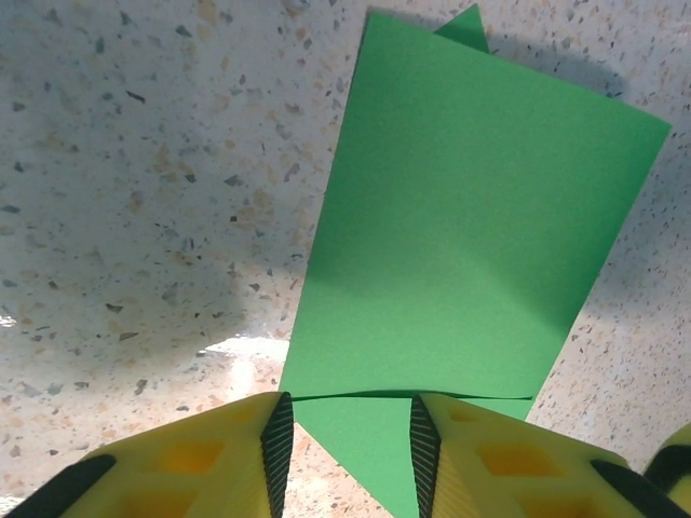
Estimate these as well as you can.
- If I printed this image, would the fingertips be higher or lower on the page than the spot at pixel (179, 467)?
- Higher
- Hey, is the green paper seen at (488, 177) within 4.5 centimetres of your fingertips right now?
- No
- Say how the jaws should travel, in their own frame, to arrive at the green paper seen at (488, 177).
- Right by 4.0 centimetres / up by 3.8 centimetres / forward by 5.5 centimetres
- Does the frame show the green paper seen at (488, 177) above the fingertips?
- Yes
